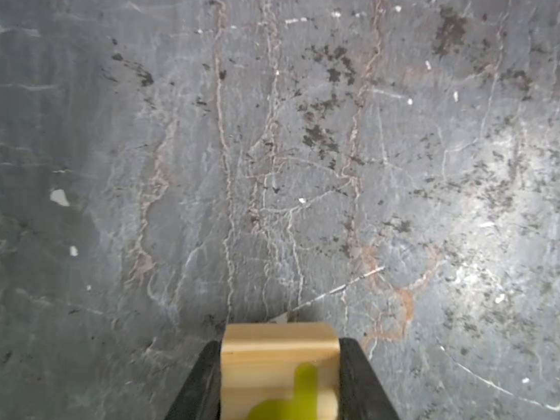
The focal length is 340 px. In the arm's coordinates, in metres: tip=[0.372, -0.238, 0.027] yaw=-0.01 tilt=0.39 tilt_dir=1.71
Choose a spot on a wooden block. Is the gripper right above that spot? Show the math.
Wooden block: at (278, 409)
Spot straight below the gripper: (282, 364)
Gap right in the picture ≈ 0.000 m
Gap up in the picture ≈ -0.002 m
Picture right, in the arm's axes = (cos(yaw), sin(yaw)) = (cos(-0.01), sin(-0.01)) = (1.000, -0.010)
Picture up, in the arm's axes = (-sin(yaw), cos(yaw)) = (0.010, 1.000)
Move = gap right × picture right + gap up × picture up = 0.000 × (1.000, -0.010) + (-0.002) × (0.010, 1.000) = (0.000, -0.002) m
New position = tip + move = (0.372, -0.238) + (0.000, -0.002) = (0.372, -0.240) m
Length of the move = √(0.000² + (-0.002)²) = 0.002 m
Lined up (within 0.02 m)? 0.002 < 0.02, so yes
